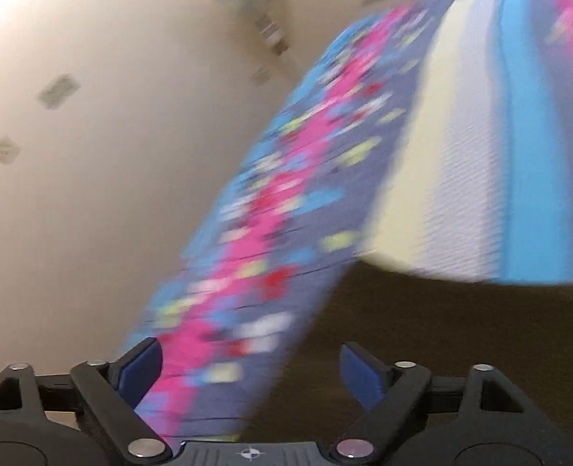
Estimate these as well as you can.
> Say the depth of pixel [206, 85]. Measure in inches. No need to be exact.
67 in.
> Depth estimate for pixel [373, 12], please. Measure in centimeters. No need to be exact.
It's about 169 cm away.
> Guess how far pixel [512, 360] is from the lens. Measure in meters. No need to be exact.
Roughly 0.29 m.
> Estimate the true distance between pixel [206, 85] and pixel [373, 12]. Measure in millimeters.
About 1030 mm, straight-line.
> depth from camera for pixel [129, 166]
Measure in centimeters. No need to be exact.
It's 147 cm away.
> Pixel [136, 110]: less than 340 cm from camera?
yes
